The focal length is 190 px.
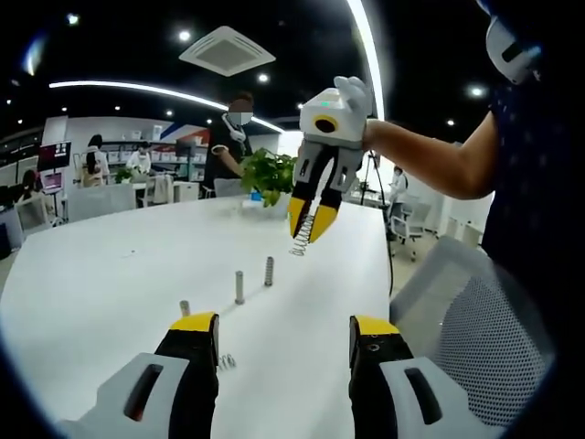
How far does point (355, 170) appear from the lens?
217mm

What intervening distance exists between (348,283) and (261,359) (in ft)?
0.85

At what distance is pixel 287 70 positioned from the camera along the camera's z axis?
8.514ft

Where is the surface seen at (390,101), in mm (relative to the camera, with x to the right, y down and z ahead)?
(2057, -2543, 2932)

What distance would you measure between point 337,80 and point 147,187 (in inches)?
118.48

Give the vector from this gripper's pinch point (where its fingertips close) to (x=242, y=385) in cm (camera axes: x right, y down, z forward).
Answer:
(-5.3, 10.9, 3.4)

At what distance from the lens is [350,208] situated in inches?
59.65

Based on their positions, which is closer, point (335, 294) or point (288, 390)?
point (288, 390)

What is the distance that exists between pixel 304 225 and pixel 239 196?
1421 mm

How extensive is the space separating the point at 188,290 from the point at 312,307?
22.0 centimetres

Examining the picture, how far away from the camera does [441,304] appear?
216mm

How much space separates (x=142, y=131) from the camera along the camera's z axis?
11.344 feet

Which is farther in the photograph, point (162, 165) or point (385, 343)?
point (162, 165)

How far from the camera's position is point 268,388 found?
0.495 ft

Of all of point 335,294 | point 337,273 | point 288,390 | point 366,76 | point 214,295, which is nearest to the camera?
point 288,390

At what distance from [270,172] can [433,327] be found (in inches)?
31.62

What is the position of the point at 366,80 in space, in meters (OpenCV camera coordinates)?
(1.336, -2.567, 2.460)

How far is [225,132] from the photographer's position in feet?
4.26

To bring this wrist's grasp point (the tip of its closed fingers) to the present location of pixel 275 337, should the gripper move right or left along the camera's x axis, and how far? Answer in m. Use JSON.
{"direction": "left", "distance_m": 0.022}

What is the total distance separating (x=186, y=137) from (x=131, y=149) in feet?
5.43

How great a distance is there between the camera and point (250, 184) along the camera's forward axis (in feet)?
2.94

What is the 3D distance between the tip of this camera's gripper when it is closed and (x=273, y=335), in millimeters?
152

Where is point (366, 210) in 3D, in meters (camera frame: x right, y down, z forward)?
(0.652, -0.137, 1.538)

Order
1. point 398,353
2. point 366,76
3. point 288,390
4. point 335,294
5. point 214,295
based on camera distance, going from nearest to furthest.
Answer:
point 398,353
point 288,390
point 214,295
point 335,294
point 366,76

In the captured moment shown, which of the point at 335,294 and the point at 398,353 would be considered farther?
the point at 335,294

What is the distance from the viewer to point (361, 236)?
2.537ft

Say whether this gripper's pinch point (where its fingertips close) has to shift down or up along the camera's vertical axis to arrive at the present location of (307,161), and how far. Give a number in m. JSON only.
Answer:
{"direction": "up", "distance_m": 0.144}
